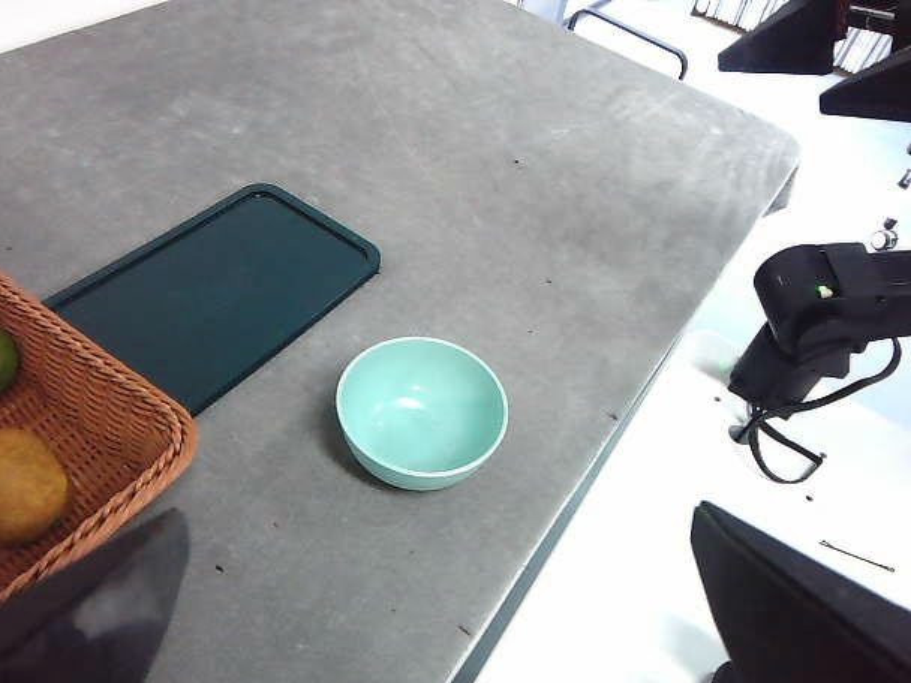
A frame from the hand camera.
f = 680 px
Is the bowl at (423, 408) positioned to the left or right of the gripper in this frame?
Left.

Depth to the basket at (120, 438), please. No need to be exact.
45 cm.

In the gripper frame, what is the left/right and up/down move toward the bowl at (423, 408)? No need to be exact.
2 cm left; 14 cm down.

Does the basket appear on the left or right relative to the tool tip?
Left.

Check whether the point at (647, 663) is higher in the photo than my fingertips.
No.

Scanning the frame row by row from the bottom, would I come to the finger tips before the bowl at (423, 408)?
Yes.

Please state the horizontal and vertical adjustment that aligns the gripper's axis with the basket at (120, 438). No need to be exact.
21 cm left; 13 cm down.

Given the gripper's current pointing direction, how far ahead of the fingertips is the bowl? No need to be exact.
37 cm.

